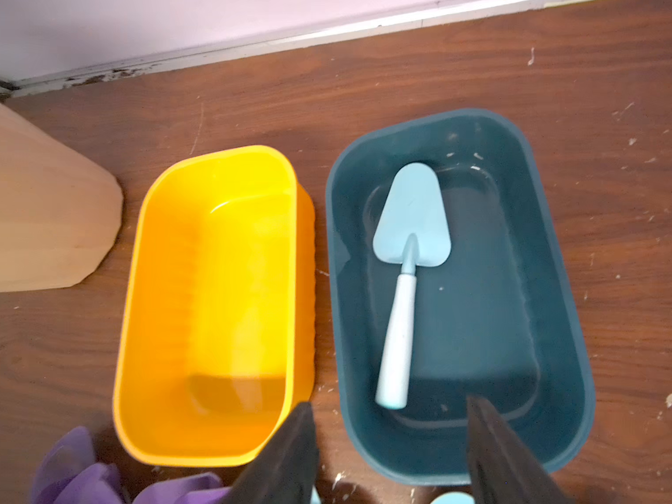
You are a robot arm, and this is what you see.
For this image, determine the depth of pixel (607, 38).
~10.8in

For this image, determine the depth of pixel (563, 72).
~11.1in

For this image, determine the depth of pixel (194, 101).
~16.3in

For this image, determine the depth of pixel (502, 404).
~9.0in

